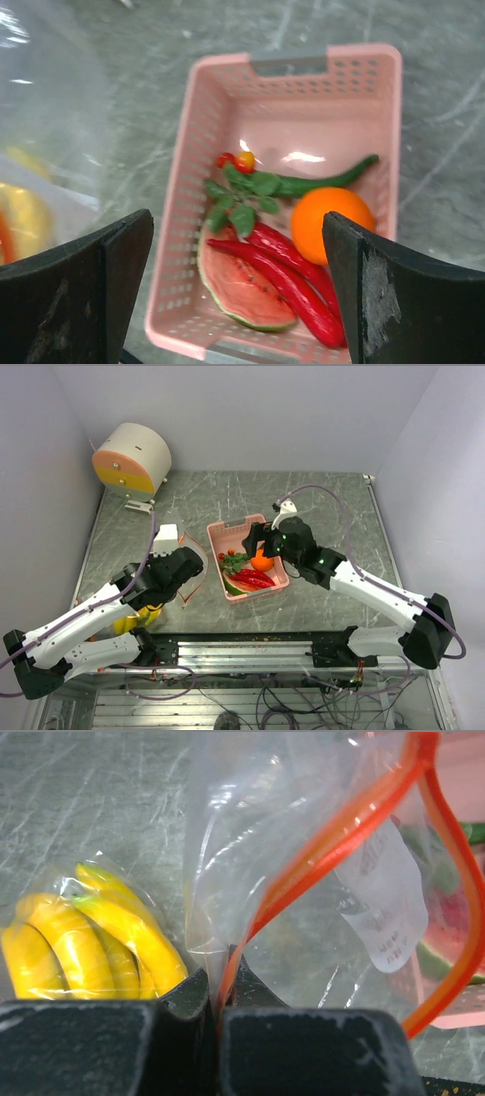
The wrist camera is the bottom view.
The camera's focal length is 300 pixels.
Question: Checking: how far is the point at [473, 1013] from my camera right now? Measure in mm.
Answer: 237 mm

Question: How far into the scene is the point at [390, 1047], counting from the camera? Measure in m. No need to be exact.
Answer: 0.03 m

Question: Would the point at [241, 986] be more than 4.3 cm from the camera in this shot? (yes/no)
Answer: yes

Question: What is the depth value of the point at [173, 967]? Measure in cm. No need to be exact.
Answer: 28 cm

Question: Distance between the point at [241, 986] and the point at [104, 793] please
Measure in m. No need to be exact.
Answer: 0.36 m

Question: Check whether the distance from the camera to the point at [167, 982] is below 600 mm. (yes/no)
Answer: yes

